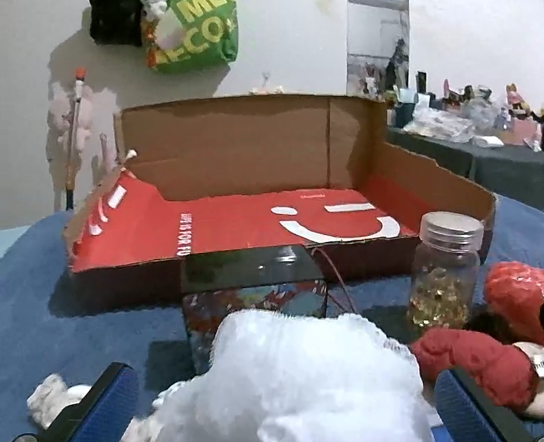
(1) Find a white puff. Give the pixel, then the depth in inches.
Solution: <294, 430>, 3.2 inches
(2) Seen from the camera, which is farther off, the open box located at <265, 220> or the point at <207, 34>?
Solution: Depth comparison of the open box located at <265, 220> and the point at <207, 34>: the farther is the point at <207, 34>.
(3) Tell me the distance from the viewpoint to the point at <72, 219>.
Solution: Seen from the camera, the point at <72, 219> lies at a depth of 9.6 inches.
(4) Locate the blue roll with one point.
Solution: I can't answer that: there isn't a blue roll in the photo.
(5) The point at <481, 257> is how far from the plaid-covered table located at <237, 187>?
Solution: This photo doesn't show any plaid-covered table.
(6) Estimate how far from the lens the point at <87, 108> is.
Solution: In camera coordinates, the point at <87, 108> has a depth of 44.8 inches.
